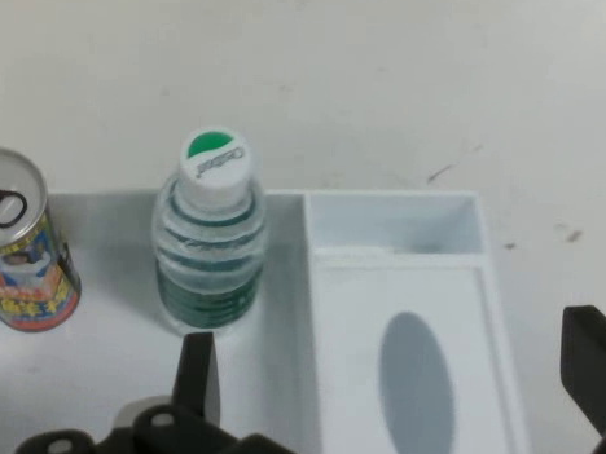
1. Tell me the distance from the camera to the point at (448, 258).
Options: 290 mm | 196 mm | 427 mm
427 mm
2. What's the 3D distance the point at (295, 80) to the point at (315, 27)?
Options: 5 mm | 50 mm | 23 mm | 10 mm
50 mm
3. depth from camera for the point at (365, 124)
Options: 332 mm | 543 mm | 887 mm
543 mm
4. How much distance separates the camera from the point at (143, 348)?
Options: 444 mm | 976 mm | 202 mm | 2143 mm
444 mm
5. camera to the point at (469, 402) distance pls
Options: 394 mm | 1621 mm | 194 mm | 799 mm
394 mm
